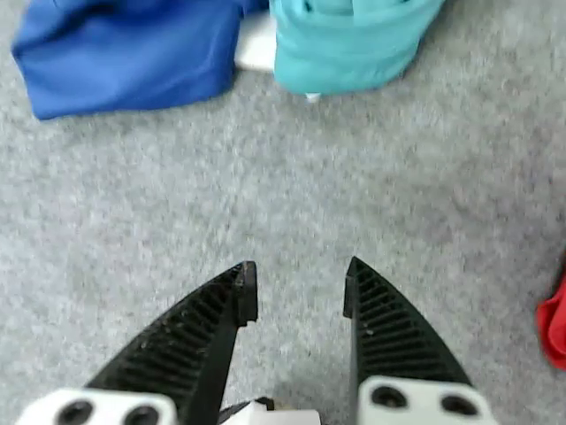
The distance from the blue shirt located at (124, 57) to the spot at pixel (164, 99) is 3 cm.
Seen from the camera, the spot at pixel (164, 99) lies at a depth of 22 cm.
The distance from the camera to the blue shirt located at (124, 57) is 20 cm.
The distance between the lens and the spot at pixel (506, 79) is 22 cm.
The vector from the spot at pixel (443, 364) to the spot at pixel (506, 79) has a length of 19 cm.
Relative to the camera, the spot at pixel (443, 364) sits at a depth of 9 cm.
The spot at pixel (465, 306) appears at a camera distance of 23 cm.
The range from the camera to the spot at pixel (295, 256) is 24 cm.
